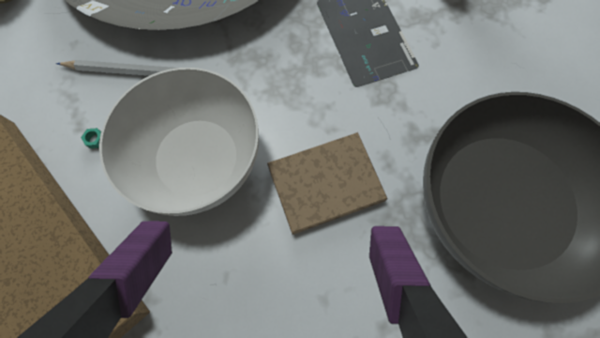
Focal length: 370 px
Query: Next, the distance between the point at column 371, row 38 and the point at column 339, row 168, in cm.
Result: 11 cm
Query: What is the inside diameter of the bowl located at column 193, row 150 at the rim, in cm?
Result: 9 cm
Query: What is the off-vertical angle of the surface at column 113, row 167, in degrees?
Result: 10 degrees
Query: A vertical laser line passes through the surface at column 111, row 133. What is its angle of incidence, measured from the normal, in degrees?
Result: 84 degrees
